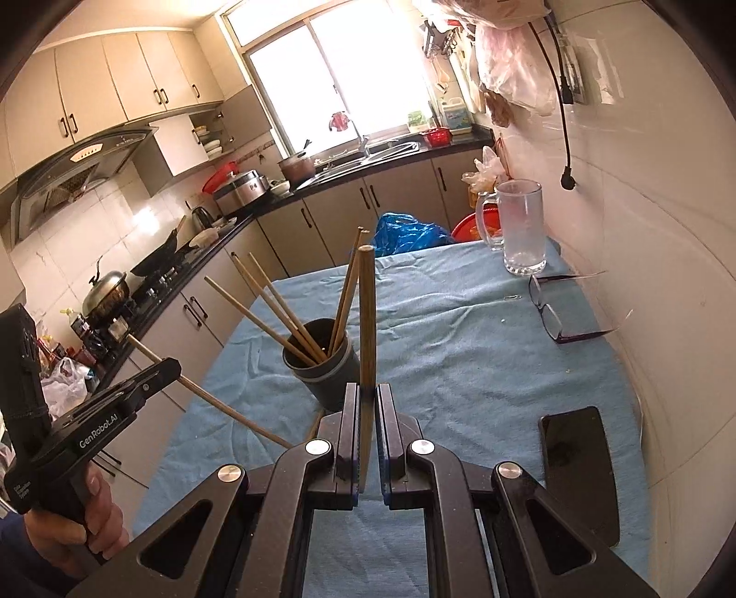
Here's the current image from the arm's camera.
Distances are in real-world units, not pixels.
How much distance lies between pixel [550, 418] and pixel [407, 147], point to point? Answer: 156.8 cm
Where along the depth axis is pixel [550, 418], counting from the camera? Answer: 23.6 cm
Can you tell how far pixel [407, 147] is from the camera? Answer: 137.8 cm
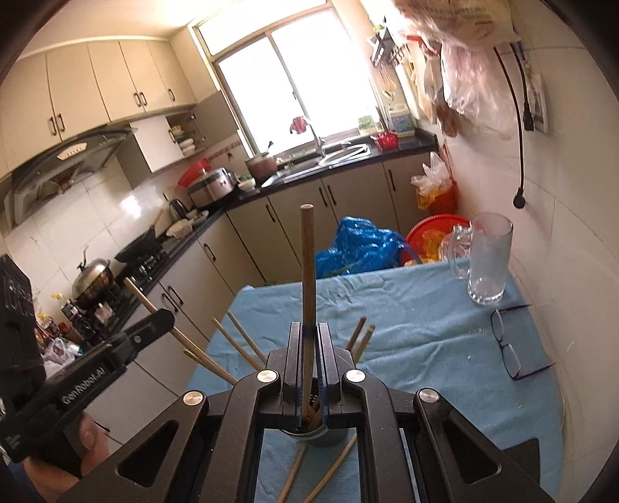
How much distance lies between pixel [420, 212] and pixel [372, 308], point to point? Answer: 107.3 cm
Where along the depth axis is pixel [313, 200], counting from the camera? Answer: 139.9 cm
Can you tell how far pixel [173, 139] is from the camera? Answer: 141.1 cm
